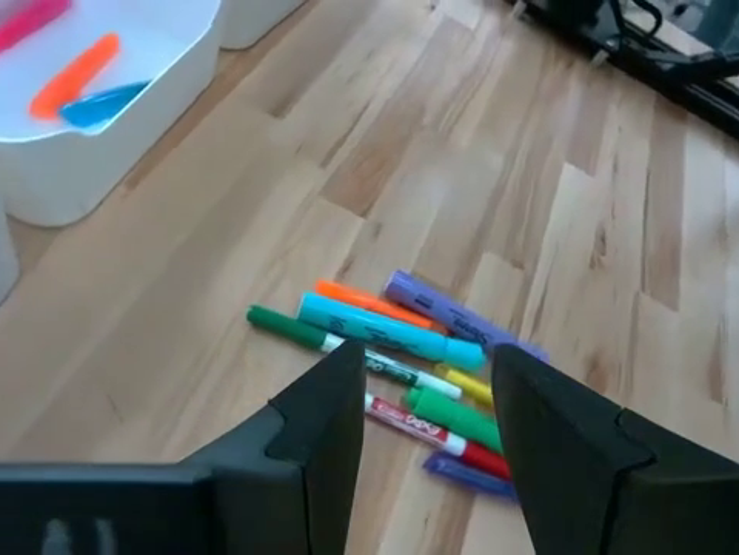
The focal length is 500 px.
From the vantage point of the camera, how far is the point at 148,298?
0.284 m

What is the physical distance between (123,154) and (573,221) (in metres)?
0.339

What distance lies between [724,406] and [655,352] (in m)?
0.067

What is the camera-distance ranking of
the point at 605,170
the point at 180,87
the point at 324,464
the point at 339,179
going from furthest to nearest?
the point at 605,170 → the point at 339,179 → the point at 180,87 → the point at 324,464

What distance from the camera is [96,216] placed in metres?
0.298

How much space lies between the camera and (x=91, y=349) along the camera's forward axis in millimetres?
263

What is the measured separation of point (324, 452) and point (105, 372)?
0.236 meters

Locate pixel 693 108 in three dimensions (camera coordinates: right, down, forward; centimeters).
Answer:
(37.7, -19.6, 56.0)

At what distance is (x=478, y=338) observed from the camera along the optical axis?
32.3 centimetres

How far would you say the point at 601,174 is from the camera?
457mm

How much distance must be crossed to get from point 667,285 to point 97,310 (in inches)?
16.68

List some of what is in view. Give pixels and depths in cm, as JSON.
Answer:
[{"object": "table", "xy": [544, 184], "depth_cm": 42.7}, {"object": "green marker", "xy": [302, 326], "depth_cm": 29.4}]

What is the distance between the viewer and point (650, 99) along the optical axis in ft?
1.804

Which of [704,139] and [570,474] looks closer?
[570,474]

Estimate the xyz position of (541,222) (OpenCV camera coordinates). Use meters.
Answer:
(0.141, -0.045, 0.403)

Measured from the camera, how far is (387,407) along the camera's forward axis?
11.22 inches

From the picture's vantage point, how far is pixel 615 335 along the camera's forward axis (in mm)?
370

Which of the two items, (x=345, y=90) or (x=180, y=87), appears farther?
(x=345, y=90)
